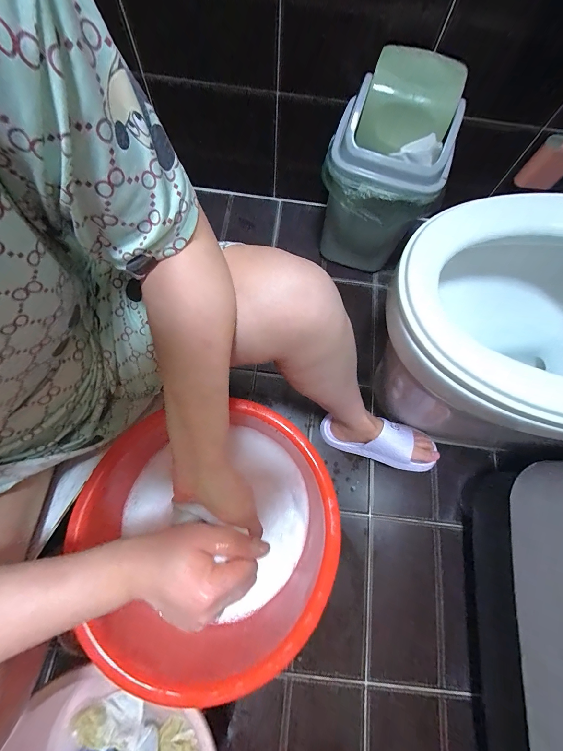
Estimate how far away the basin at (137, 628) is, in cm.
44.6
